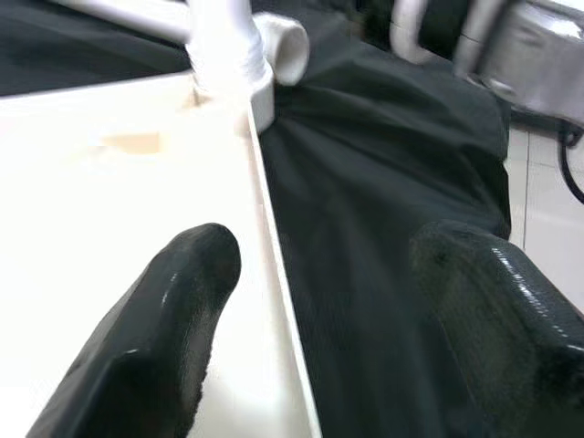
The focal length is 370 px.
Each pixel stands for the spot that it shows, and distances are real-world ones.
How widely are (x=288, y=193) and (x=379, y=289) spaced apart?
83 millimetres

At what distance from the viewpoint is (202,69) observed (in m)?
0.237

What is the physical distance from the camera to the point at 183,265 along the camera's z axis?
0.075 metres

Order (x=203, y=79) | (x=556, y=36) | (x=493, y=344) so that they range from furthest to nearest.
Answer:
(x=203, y=79)
(x=556, y=36)
(x=493, y=344)

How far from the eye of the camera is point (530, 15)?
0.510 feet

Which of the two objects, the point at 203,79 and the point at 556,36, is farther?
the point at 203,79

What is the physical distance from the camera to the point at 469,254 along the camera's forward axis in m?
0.075

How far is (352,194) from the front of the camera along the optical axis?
232 millimetres

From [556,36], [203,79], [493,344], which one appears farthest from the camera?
[203,79]

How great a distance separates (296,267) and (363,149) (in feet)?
0.362

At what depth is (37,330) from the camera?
0.159 meters

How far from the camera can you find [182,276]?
72 mm

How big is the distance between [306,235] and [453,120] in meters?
0.160

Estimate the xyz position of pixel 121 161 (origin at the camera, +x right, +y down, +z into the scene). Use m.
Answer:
(-0.109, -0.036, 0.229)

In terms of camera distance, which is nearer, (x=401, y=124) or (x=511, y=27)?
(x=511, y=27)

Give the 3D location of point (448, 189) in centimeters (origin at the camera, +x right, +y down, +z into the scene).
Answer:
(9.8, -1.9, 23.5)

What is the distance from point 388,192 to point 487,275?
0.168 m

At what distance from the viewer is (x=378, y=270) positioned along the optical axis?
0.637 feet

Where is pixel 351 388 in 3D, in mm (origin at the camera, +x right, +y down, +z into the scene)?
(24, 73, 157)

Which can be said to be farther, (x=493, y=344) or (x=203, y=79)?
(x=203, y=79)

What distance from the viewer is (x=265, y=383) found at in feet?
0.471

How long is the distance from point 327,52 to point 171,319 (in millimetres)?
324
